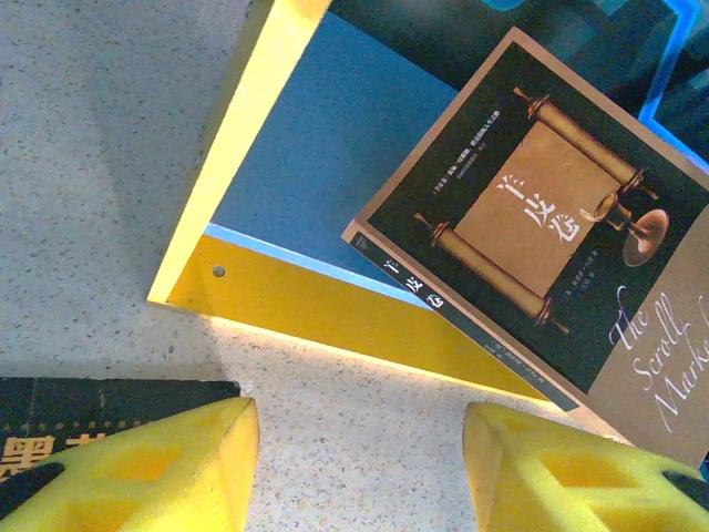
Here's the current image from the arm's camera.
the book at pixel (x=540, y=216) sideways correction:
Right: 3.6 in.
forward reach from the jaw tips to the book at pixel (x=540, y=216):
5.5 in.
